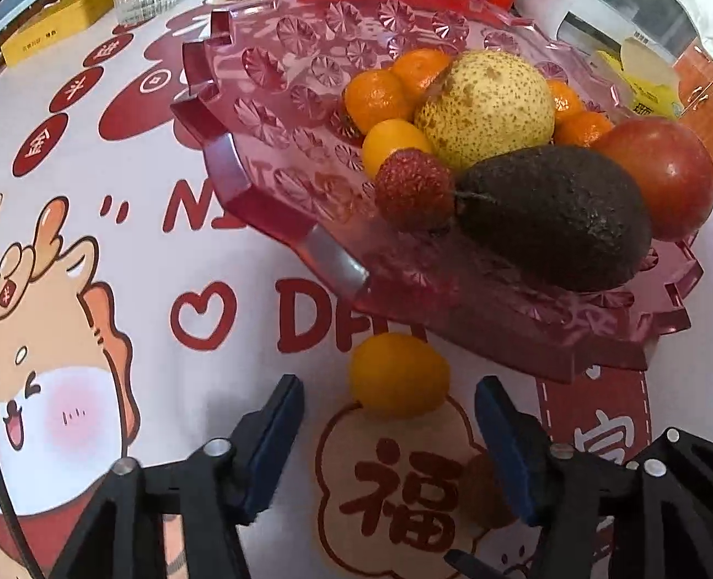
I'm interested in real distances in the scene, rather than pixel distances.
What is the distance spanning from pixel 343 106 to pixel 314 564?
22.2 centimetres

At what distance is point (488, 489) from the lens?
103 mm

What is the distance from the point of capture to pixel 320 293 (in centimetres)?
14.3

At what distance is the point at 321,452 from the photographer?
11.9 centimetres

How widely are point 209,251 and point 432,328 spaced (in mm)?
111

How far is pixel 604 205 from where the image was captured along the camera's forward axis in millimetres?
88

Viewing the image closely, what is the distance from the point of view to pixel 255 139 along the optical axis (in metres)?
0.098

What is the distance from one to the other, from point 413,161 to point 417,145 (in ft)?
0.099

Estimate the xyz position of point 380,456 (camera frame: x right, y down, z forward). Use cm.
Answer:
(0.9, 6.5, 12.1)

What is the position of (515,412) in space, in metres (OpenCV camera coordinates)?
(0.046, 0.036, 0.086)

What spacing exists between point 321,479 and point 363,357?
0.052 meters

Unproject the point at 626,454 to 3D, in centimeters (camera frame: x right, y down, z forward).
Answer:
(15.4, 9.6, 13.2)

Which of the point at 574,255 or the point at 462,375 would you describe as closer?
the point at 574,255

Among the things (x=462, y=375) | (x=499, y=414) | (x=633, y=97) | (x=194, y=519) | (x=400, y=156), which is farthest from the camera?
(x=633, y=97)

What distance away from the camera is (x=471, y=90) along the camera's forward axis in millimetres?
115

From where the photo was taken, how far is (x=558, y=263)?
10.2 centimetres

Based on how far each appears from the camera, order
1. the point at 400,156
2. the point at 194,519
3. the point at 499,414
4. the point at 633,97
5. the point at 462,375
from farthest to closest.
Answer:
the point at 633,97 > the point at 462,375 > the point at 400,156 > the point at 499,414 > the point at 194,519

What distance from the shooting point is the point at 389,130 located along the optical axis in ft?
0.451

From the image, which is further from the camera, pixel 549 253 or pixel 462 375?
pixel 462 375

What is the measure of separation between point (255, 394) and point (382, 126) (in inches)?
4.91

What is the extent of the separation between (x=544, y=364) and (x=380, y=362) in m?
0.055

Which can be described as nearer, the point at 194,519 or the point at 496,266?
the point at 194,519

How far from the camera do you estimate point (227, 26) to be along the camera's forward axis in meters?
0.109
